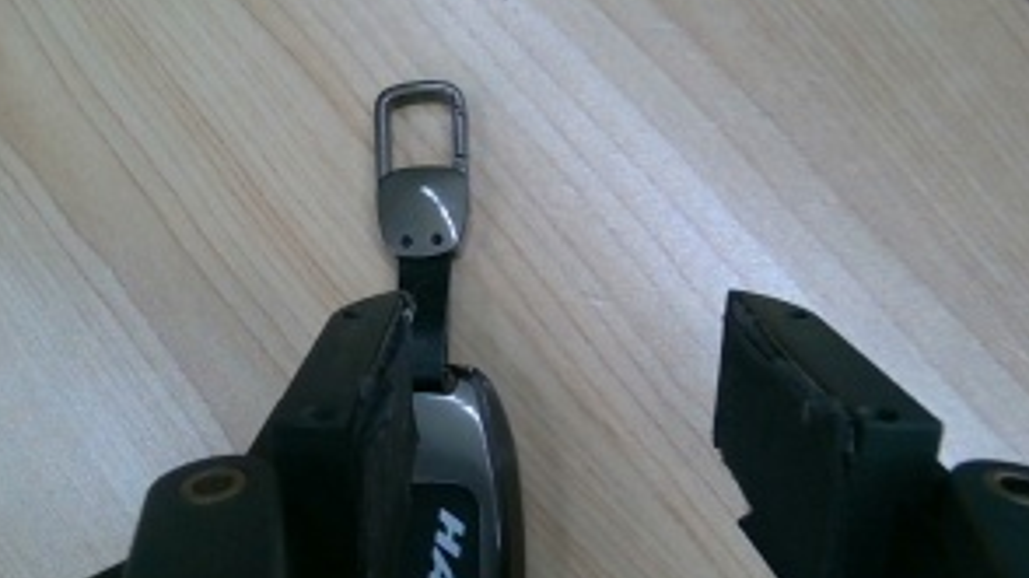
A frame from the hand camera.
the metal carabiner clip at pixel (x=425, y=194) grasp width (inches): 0.8
